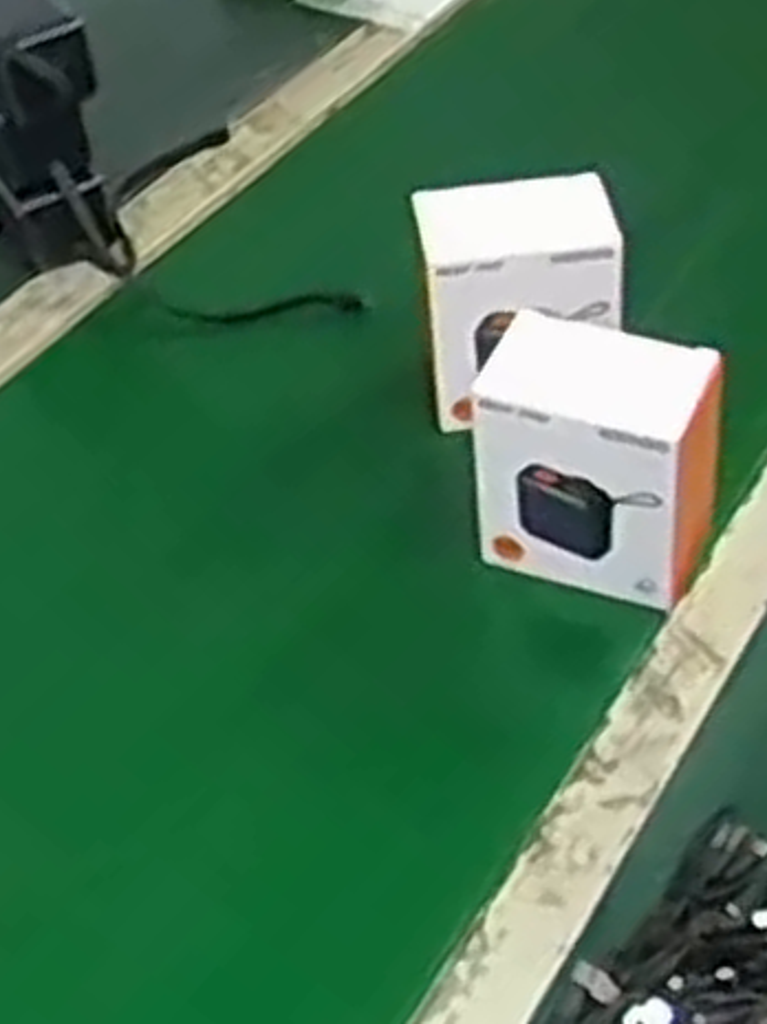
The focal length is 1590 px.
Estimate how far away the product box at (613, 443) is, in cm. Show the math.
Opposite edges: (596, 326), (596, 595)
Real span ≈ 12.8 cm
Apparent span = 595 − 326 = 269 px
Distance from the camera = focal length × real span / apparent span = 1590 × 12.8 / 269 = 75.7 cm
